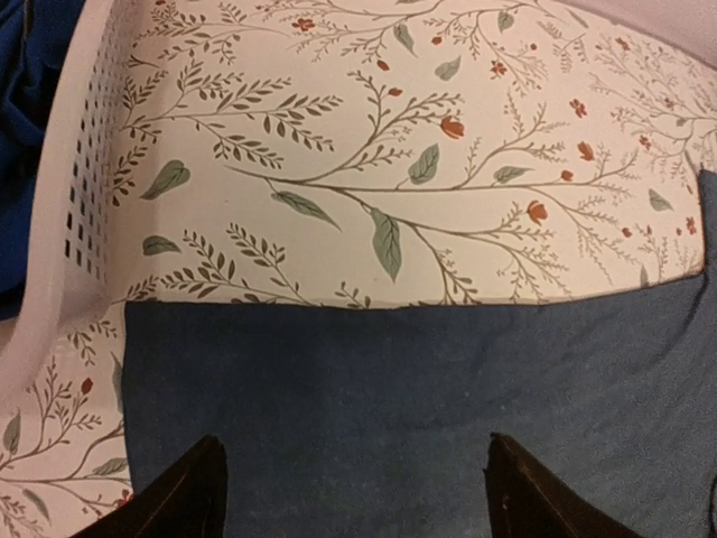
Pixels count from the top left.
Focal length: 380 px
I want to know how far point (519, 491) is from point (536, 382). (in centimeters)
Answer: They're about 14 centimeters apart.
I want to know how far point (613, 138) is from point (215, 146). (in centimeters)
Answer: They're about 29 centimeters apart.
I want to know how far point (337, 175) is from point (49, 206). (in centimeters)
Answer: They're about 15 centimeters apart.
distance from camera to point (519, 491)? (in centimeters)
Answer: 7 centimeters, roughly.
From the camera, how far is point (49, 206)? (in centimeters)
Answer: 10 centimeters or so.
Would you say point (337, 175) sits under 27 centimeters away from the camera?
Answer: Yes
